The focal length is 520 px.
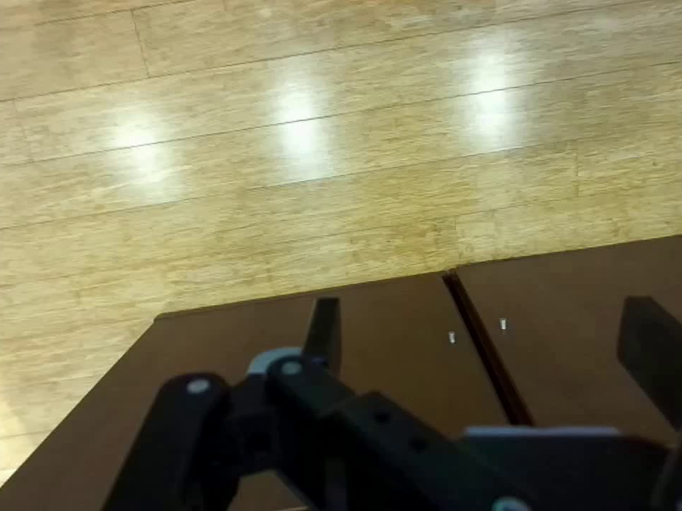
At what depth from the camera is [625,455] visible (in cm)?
8.9

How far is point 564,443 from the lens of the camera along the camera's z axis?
0.09 meters

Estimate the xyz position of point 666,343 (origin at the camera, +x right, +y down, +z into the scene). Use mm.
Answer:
(84, 23, 129)

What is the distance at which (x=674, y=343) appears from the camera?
0.12 metres

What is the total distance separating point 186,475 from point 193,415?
1.6 cm

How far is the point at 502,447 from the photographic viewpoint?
0.310 feet

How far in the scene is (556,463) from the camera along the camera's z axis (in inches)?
3.44

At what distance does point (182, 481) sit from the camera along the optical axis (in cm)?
8.6

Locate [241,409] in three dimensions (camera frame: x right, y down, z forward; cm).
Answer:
(-2.1, 3.3, 11.3)

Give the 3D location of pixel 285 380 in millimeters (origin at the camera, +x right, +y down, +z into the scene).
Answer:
(-12, 27, 113)

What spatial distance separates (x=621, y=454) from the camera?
9.0 cm

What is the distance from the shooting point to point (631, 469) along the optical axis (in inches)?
3.33

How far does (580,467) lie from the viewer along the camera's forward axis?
86 millimetres

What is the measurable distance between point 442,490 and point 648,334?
9.7 cm
